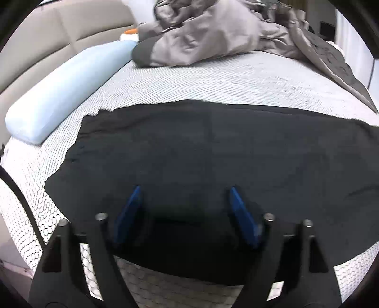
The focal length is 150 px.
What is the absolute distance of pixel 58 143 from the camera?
266 mm

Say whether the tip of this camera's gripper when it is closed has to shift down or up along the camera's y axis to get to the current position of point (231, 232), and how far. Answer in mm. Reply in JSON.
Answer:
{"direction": "down", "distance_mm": 43}

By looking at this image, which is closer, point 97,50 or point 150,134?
point 150,134

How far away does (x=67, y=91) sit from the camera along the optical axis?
0.32 meters

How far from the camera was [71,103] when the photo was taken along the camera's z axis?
33.4 cm

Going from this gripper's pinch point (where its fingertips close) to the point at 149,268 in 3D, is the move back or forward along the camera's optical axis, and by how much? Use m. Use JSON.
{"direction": "back", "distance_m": 0.027}

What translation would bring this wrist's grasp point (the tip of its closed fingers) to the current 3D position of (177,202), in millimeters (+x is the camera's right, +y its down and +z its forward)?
(-8, 18, 14)

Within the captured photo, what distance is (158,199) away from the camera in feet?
0.48

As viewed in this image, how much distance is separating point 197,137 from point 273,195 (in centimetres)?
12.2

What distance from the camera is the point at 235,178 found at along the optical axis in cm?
15.6

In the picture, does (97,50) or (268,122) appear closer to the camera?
(268,122)

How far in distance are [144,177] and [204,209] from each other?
0.08m

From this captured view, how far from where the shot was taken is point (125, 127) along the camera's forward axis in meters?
0.23

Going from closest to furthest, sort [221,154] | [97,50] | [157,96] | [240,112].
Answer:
[221,154] < [240,112] < [157,96] < [97,50]

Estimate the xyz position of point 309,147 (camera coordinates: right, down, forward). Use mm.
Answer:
(196, -4, 169)

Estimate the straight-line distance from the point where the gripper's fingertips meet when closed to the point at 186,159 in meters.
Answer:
0.05

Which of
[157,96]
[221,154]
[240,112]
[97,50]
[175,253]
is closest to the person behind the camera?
[175,253]

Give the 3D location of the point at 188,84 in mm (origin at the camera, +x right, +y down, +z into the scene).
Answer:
(10, -163, 340)

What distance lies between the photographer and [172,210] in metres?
0.14

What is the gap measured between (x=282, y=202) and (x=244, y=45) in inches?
22.33

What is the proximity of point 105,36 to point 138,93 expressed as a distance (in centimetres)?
106.5

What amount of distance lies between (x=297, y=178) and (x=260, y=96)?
21.2 cm

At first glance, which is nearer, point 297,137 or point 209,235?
point 209,235

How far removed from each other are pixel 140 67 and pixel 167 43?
151 mm

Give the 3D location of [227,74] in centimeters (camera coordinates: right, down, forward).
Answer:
(11.9, -21.6, 36.7)

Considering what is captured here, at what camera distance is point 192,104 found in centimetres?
24.3

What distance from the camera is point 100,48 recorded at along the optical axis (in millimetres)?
490
